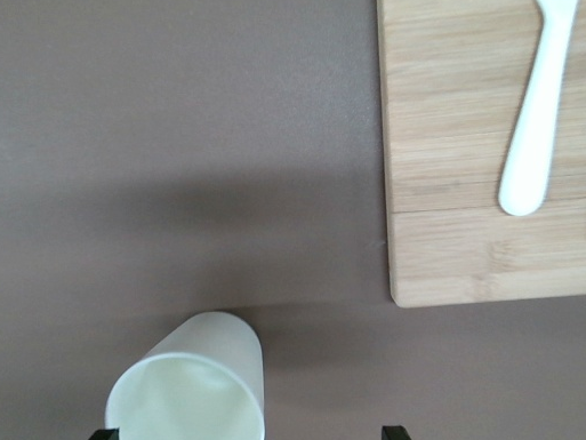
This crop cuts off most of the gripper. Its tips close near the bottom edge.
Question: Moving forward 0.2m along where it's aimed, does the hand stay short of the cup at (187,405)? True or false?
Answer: False

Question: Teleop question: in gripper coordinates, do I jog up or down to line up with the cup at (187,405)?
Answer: Down

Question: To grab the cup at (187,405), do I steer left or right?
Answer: Left

